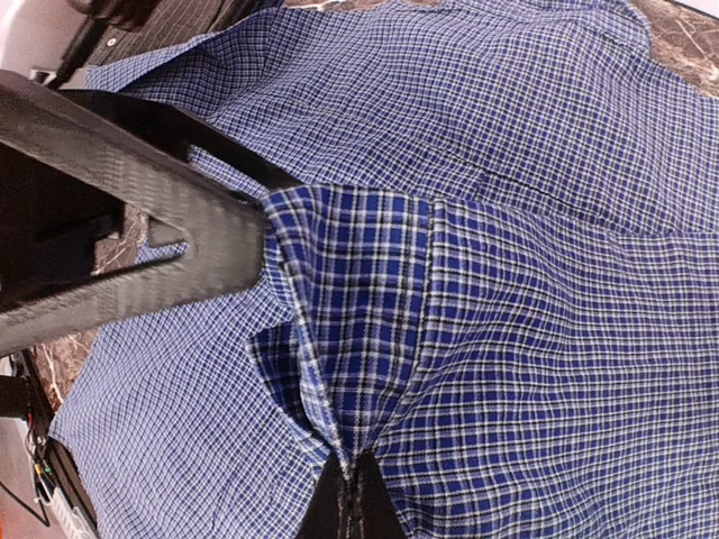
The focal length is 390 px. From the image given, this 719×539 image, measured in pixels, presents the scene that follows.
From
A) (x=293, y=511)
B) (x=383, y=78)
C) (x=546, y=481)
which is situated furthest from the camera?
(x=383, y=78)

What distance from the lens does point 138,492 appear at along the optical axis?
286 mm

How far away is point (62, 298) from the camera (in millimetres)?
65

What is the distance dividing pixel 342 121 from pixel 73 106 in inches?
10.20

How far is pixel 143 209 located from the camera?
0.211 ft

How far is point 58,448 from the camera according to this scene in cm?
36.8

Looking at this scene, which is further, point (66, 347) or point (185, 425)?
point (66, 347)

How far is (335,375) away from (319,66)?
31.7cm

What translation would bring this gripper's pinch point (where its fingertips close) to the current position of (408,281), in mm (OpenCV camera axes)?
(16, -49, 14)

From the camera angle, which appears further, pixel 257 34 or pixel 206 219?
pixel 257 34

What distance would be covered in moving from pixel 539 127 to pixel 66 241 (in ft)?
0.865

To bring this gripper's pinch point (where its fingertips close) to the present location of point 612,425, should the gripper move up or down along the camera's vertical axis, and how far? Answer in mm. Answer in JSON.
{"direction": "down", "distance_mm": 29}

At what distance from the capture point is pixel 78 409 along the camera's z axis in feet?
1.137

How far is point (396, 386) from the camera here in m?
0.108

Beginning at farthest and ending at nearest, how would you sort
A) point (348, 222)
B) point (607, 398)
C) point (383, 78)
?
point (383, 78), point (607, 398), point (348, 222)

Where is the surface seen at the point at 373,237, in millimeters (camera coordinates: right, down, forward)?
(7, -9, 106)

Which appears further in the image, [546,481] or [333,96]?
[333,96]

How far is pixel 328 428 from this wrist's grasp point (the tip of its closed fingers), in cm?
1.2

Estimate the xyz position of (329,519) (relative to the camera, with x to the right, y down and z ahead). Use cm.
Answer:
(-0.4, 4.7, 6.2)

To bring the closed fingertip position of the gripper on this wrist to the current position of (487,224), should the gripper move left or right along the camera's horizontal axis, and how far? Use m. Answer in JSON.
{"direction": "right", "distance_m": 0.045}

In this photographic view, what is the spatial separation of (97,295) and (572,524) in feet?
0.680

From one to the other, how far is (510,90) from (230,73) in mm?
277

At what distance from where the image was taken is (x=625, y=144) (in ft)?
0.635

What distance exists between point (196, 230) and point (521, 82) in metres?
0.251

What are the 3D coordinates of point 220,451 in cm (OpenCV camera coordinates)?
(-9.8, 13.9, 26.0)

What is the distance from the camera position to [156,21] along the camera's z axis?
333 mm

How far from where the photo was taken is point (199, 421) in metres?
0.278
